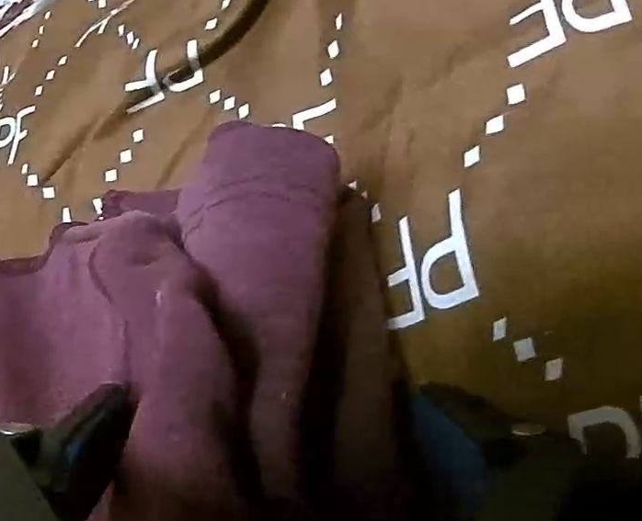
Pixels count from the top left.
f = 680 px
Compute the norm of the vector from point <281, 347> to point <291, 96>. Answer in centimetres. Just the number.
12.1

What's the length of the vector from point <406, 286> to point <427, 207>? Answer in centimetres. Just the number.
2.0

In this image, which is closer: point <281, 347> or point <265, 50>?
point <281, 347>

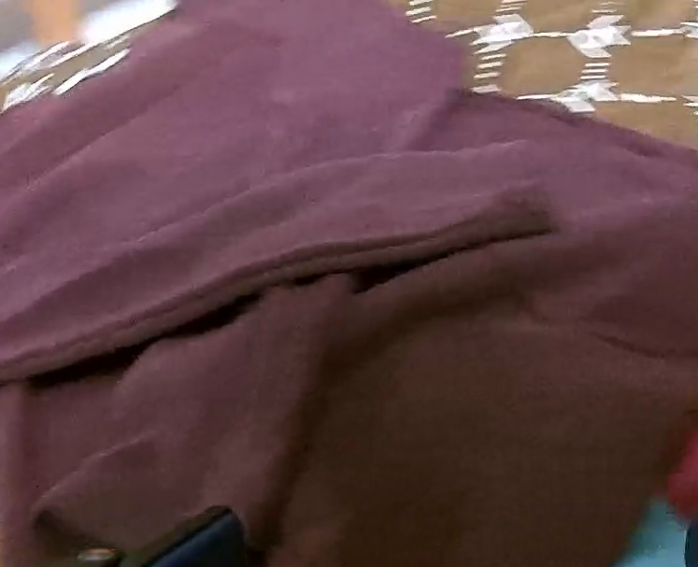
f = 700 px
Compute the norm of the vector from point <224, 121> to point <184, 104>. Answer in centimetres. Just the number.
3.9

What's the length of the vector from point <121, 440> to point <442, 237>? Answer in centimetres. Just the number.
14.8

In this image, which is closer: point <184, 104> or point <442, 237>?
point <442, 237>

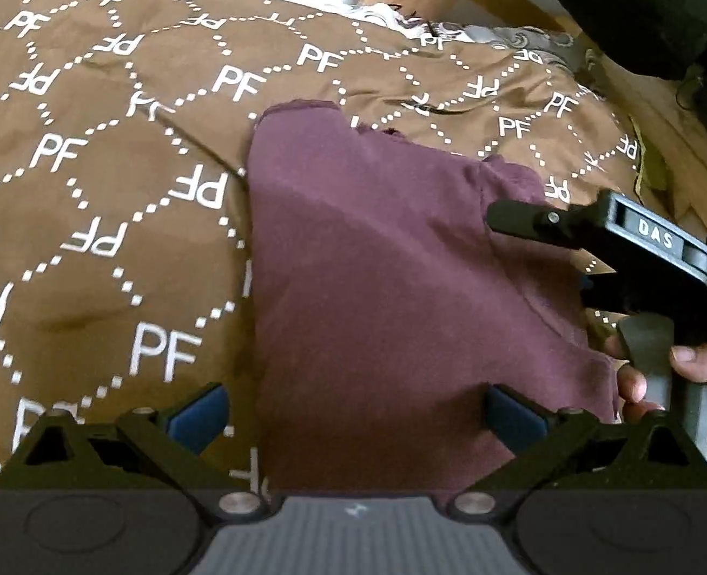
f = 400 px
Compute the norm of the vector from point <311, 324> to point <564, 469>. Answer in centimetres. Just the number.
12.4

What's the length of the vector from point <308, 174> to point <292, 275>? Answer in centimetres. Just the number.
6.8

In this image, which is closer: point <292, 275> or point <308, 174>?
point <292, 275>

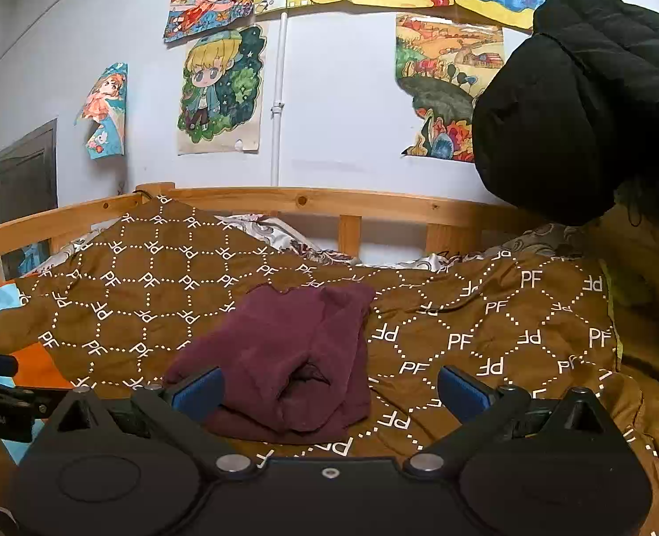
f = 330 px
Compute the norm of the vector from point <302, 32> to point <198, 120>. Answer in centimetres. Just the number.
36.0

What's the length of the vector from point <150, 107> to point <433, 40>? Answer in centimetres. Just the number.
80.0

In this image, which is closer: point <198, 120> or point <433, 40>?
point <433, 40>

